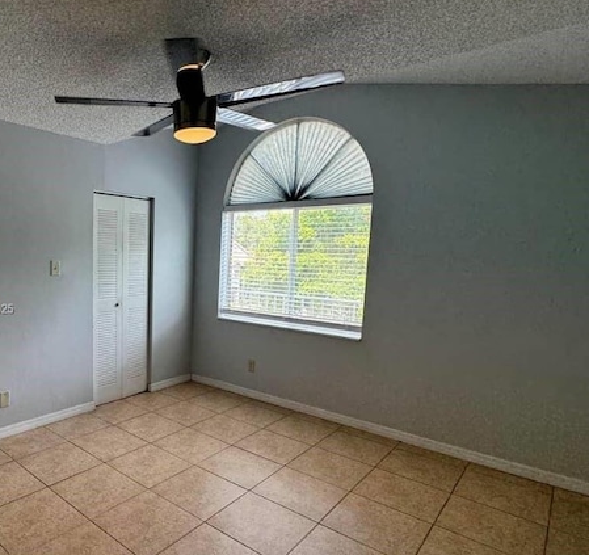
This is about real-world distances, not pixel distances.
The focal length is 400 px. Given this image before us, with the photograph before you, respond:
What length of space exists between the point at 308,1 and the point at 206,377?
3.70 metres

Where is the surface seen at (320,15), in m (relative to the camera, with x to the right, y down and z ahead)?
(0.10, -1.04, 1.69)

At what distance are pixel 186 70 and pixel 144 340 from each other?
2.92m

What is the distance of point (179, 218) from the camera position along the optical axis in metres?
4.23

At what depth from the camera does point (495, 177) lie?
295cm

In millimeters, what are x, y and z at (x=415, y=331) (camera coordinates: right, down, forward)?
(948, 443, 3206)

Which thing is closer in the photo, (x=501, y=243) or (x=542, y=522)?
(x=542, y=522)

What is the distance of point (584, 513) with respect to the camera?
7.97ft

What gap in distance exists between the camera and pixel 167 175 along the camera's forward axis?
13.3 feet

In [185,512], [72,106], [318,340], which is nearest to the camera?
[185,512]

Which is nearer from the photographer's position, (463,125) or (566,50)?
(566,50)

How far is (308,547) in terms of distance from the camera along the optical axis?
1.93 meters

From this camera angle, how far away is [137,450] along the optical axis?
2781 mm

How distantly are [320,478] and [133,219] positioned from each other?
2890 millimetres

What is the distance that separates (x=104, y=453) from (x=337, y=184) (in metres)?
2.92

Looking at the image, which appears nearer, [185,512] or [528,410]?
[185,512]

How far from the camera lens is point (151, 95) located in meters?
2.45

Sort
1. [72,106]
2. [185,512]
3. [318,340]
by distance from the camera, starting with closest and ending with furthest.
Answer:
[185,512], [72,106], [318,340]

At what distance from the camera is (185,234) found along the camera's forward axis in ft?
14.2

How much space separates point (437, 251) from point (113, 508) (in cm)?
280

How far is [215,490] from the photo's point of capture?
2359 mm

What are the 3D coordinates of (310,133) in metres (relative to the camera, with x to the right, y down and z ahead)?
(0.13, -1.32, 3.81)

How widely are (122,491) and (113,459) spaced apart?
16.9 inches
